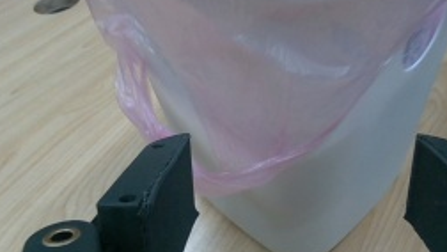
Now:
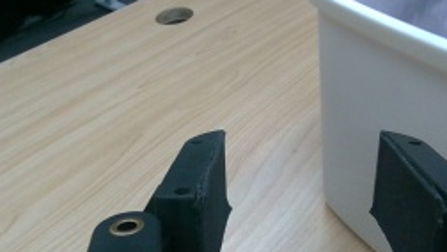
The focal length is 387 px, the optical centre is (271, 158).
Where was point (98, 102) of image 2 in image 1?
out of view
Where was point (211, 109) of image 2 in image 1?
[104, 109]
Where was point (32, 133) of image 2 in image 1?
out of view
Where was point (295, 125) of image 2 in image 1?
hidden
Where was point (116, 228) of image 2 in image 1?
on the gripper
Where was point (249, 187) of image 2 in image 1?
hidden
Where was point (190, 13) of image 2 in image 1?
out of view
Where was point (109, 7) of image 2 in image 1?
hidden
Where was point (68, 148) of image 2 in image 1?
out of view
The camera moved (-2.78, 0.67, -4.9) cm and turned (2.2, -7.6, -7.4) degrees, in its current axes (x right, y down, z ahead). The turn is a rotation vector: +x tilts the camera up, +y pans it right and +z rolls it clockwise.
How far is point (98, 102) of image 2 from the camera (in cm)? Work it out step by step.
Same point in image 1: out of view, so can't triangulate
Estimated depth ~ 37.9 cm
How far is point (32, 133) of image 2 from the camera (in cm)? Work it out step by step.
Same point in image 1: out of view, so can't triangulate
Estimated depth ~ 35.3 cm
